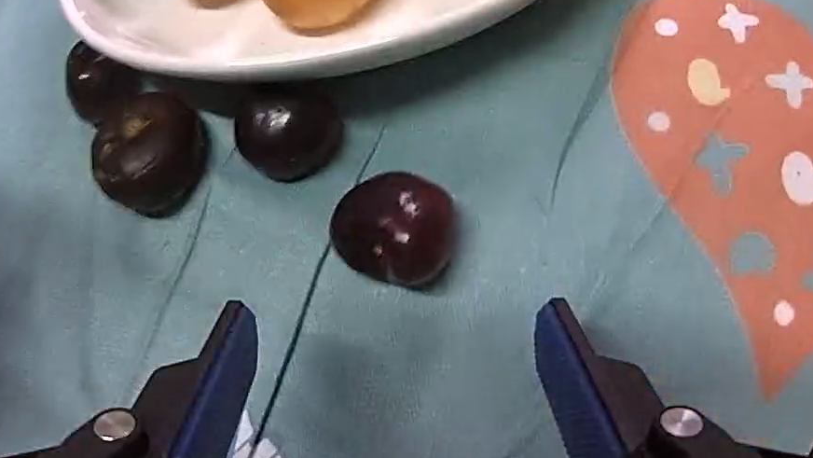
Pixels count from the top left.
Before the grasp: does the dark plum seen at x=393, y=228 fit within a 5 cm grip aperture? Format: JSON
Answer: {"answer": true}
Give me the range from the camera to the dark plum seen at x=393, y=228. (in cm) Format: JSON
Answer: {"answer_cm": 13.7}
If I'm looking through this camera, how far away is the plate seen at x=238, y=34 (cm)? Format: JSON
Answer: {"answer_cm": 20.1}
